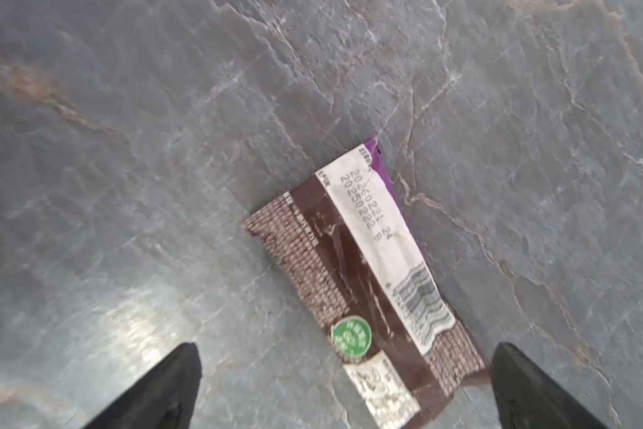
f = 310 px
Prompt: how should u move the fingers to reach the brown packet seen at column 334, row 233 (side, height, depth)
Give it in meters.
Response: Left: 0.002 m; up: 0.018 m; forward: 0.036 m

